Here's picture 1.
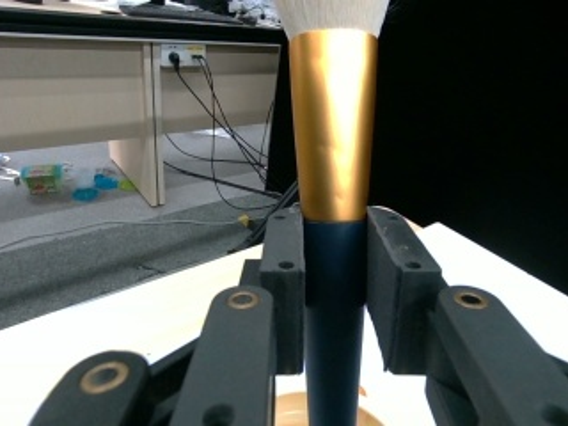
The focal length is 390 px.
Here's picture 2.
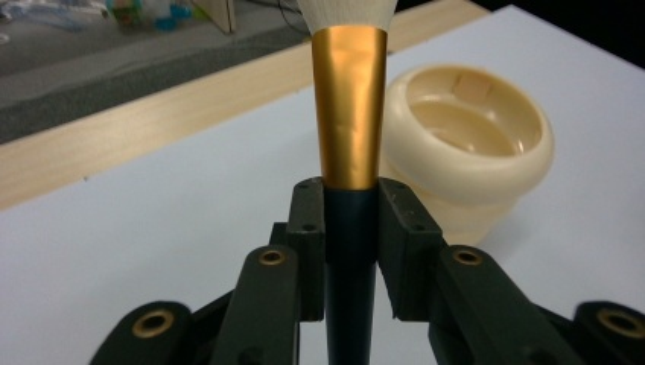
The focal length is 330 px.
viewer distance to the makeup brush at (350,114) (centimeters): 8.7
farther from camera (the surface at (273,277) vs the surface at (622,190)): surface at (622,190)
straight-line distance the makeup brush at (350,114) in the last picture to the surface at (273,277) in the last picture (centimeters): 4.7
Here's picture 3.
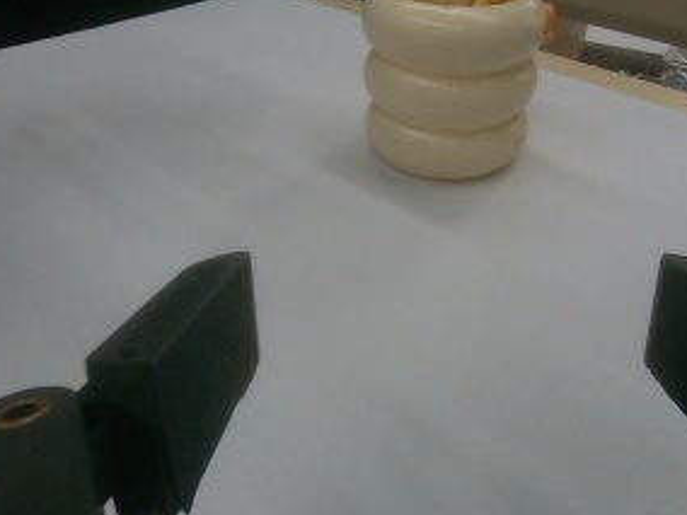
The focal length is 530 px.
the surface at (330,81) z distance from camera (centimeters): 42.5
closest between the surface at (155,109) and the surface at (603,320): surface at (603,320)
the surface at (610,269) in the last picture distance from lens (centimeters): 24.6
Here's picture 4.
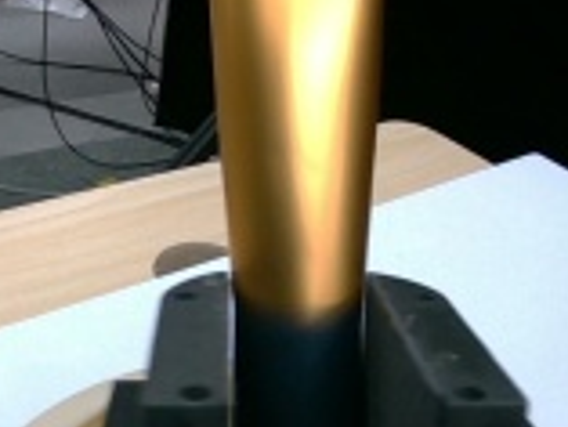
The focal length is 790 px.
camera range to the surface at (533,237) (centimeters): 41.7
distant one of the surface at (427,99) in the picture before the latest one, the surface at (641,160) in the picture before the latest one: surface at (641,160) in the picture before the latest one
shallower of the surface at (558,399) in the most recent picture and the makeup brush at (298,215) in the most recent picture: makeup brush at (298,215) in the most recent picture
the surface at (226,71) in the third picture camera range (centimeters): 44.3
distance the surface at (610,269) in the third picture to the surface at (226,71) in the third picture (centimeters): 34.1
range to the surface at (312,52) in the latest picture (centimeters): 8.8
